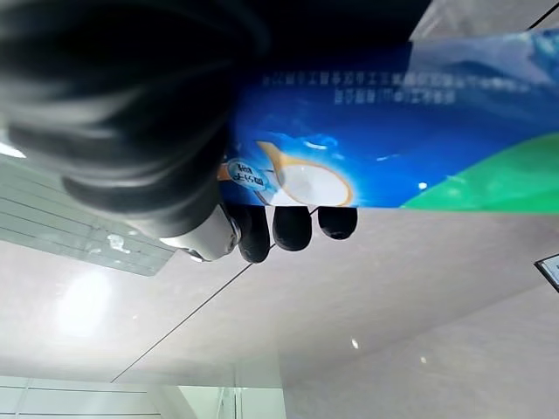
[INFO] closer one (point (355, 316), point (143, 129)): point (143, 129)
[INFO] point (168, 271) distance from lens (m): 0.651
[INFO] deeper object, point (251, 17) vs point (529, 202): point (529, 202)
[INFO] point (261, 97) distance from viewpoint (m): 0.077
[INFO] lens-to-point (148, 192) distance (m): 0.070
